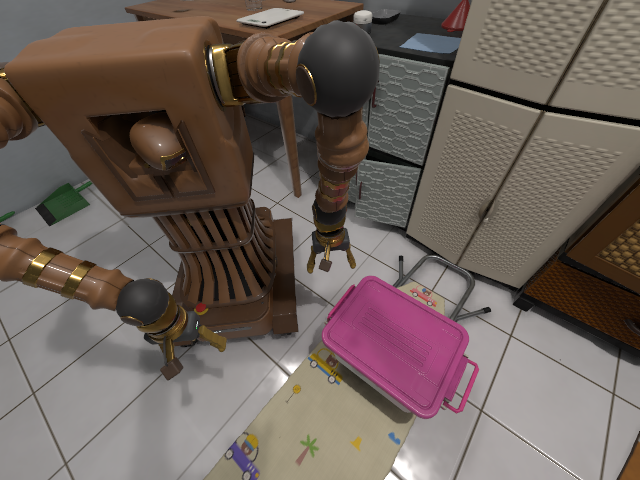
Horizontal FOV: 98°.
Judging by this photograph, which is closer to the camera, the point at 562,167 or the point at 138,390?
the point at 562,167

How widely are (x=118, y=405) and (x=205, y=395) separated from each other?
289 millimetres

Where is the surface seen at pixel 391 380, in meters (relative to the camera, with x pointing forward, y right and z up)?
(0.703, 0.181, -0.356)

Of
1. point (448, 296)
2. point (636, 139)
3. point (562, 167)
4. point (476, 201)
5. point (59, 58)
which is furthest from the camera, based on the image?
point (448, 296)

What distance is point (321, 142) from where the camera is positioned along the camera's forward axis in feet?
1.210

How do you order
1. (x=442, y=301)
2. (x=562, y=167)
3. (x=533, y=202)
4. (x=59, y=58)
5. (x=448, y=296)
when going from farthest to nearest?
1. (x=448, y=296)
2. (x=442, y=301)
3. (x=533, y=202)
4. (x=562, y=167)
5. (x=59, y=58)

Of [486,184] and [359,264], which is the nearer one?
[486,184]

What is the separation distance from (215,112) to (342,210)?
1.021 feet

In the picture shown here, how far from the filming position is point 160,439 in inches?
33.71

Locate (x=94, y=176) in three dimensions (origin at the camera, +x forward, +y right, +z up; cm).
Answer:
(59.9, -48.8, 13.7)

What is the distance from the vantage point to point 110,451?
2.766ft

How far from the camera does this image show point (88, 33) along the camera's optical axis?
0.532 m

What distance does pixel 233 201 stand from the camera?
2.274 feet

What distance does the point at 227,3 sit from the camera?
53.04 inches

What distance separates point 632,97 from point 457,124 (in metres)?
0.350

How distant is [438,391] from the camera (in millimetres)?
681

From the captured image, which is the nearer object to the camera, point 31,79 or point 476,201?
point 31,79

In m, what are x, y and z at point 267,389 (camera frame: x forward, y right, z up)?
(0.931, -0.177, -0.503)

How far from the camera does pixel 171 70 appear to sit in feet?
1.514

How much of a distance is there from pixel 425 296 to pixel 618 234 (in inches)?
21.65

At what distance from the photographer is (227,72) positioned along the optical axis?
1.780 feet

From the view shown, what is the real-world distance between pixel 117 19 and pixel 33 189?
3.501 ft

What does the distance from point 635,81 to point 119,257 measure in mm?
1823
